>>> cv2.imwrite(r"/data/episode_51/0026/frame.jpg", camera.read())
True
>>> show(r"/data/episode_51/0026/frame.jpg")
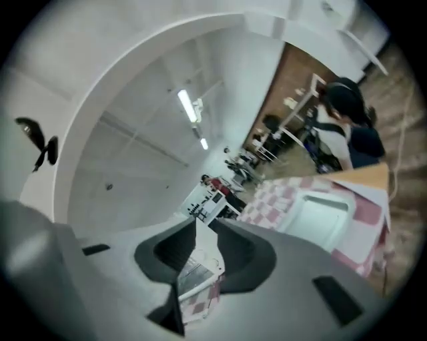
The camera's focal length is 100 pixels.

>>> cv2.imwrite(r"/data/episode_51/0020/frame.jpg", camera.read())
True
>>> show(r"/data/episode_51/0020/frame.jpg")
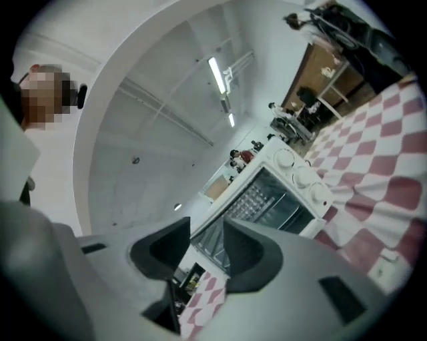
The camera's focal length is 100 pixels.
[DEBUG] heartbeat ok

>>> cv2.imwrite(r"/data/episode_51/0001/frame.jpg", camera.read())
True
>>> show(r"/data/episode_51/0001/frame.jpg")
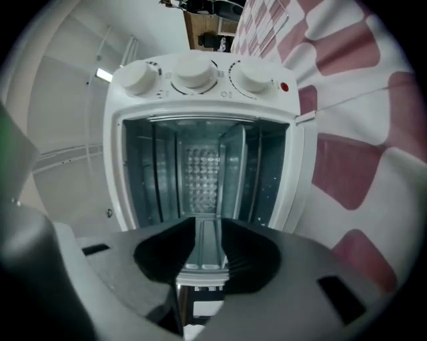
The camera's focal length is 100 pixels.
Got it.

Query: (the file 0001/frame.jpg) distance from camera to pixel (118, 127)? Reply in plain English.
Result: The camera is separated from pixel (118, 127) by 0.4 feet.
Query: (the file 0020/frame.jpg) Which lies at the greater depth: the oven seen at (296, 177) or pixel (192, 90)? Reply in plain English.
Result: Of the pair the oven seen at (296, 177) and pixel (192, 90), the one farther out is pixel (192, 90).
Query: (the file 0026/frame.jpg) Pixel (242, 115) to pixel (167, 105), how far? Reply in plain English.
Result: Pixel (242, 115) and pixel (167, 105) are 8.7 feet apart.
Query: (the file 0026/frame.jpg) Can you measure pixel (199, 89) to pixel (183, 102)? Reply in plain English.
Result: As the crow flies, pixel (199, 89) to pixel (183, 102) is 3.6 feet.
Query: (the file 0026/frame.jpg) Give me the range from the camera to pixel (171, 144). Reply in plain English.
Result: Relative to the camera, pixel (171, 144) sits at a depth of 12.7 feet.
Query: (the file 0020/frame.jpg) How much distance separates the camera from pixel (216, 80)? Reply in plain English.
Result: The depth of pixel (216, 80) is 6.8 feet.
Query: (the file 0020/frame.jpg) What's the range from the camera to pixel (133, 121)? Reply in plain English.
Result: Relative to the camera, pixel (133, 121) sits at a depth of 6.4 feet.
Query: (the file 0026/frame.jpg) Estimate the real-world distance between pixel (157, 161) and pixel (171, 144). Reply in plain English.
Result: The straight-line distance between pixel (157, 161) and pixel (171, 144) is 2.8 feet.
